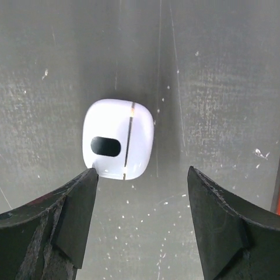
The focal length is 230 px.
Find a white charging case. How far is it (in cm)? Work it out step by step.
Location: (118, 139)
Edges: (112, 179), (122, 100)
Span in pixels = √((122 − 112)² + (179 − 100)²) = 80 px
Real span ≈ 5.2 cm
Distance from the camera = focal length × real span / span in pixels = 230 × 5.2 / 80 = 14.9 cm
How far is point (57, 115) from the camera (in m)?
0.157
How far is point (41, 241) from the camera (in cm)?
6.9
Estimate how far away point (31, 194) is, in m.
0.180
